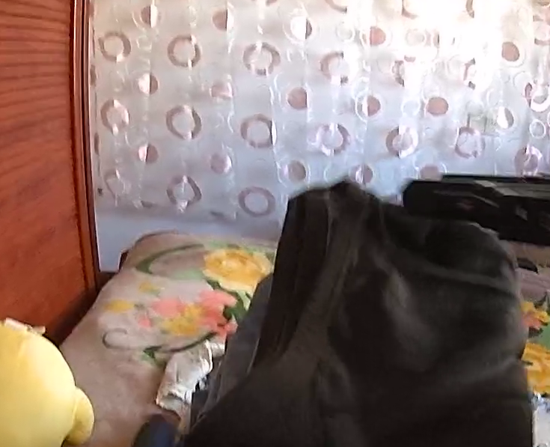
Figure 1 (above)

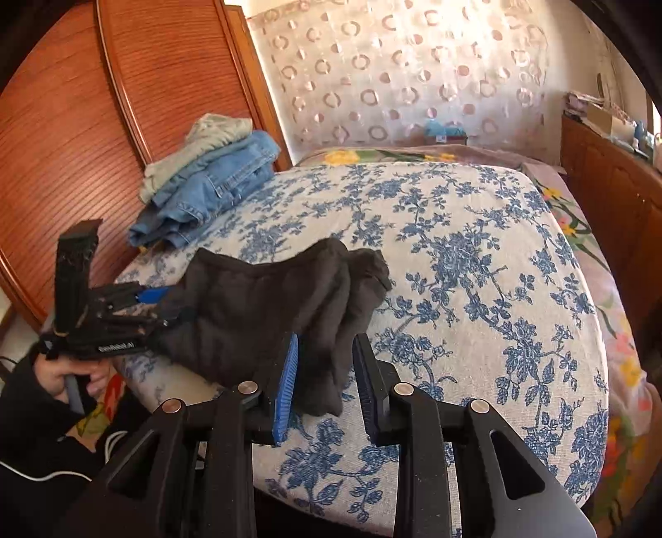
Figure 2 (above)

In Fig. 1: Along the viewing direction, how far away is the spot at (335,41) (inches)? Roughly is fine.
Around 73 inches
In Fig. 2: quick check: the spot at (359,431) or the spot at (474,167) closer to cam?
The spot at (359,431)
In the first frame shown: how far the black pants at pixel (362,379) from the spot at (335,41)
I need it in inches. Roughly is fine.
Around 75 inches
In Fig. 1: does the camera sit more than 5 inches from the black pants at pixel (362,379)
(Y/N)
Y
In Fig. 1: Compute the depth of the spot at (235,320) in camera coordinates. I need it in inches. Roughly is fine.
Around 39 inches
